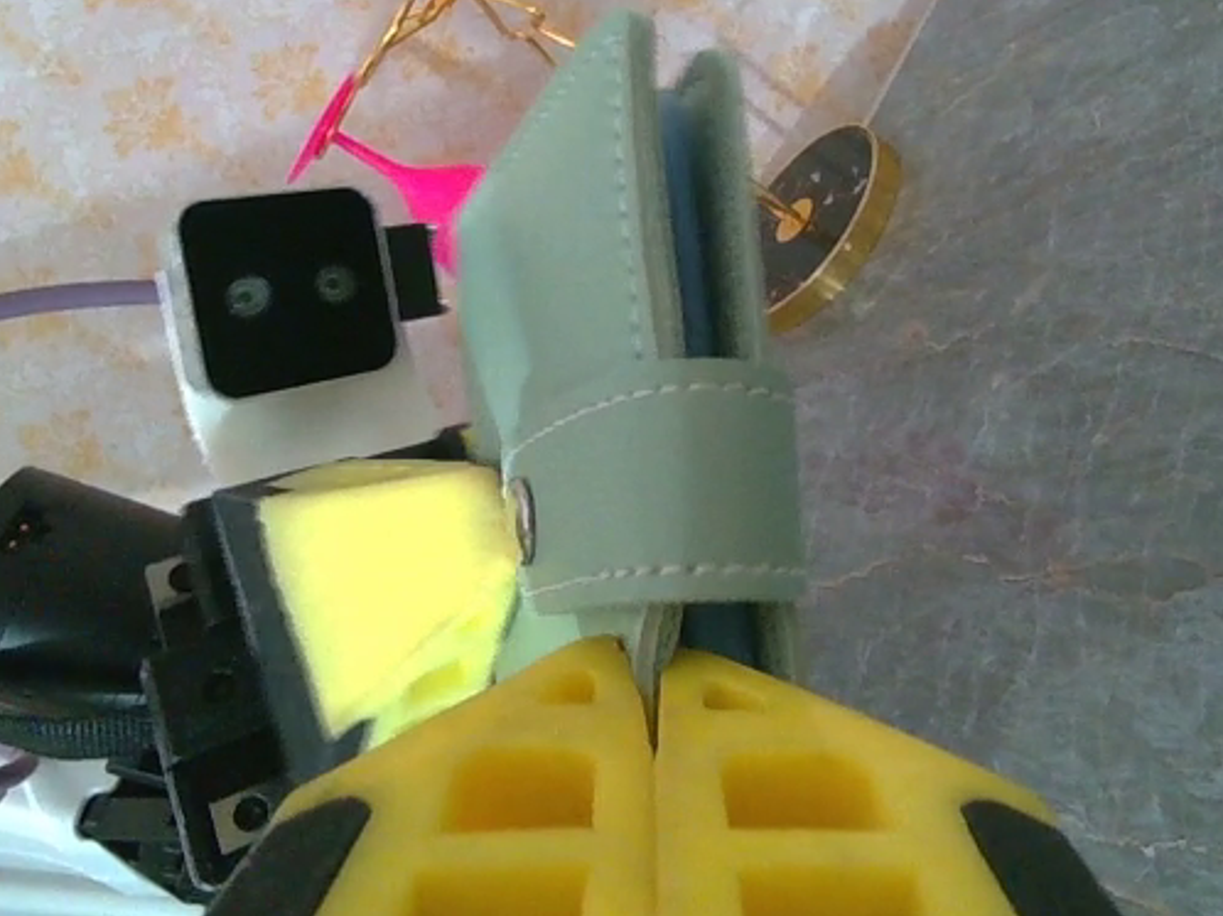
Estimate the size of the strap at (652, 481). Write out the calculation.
Real size ~ 2.1 cm
Opposite edges: (646, 361), (659, 604)
Apparent size = sqrt((659 - 646)**2 + (604 - 361)**2) = 243 px
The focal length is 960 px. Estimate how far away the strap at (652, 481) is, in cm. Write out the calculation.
Depth = focal length * real size / apparent size = 960 * 2.1 / 243 = 8.3 cm
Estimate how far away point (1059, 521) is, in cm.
36.9
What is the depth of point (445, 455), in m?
0.197
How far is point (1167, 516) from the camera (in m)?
0.331
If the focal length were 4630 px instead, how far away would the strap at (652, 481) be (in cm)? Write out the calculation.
Depth = focal length * real size / apparent size = 4630 * 2.1 / 243 = 40.0 cm
